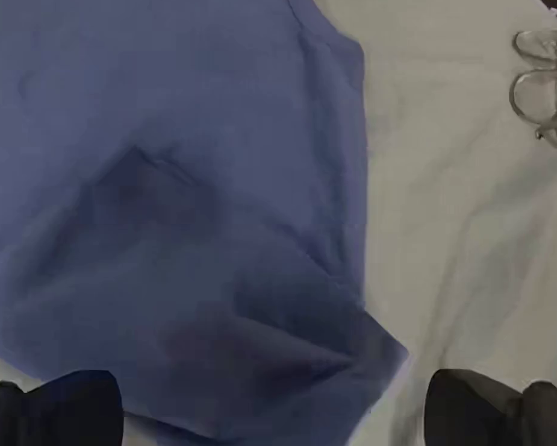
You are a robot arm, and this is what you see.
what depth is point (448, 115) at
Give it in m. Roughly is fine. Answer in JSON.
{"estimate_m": 0.18}

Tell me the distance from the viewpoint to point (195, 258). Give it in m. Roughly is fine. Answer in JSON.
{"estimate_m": 0.18}

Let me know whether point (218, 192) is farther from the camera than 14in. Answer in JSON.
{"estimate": false}

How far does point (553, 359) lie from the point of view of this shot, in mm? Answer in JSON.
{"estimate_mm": 125}

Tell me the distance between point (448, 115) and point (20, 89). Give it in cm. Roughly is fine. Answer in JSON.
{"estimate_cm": 30}

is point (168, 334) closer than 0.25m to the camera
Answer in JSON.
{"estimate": true}

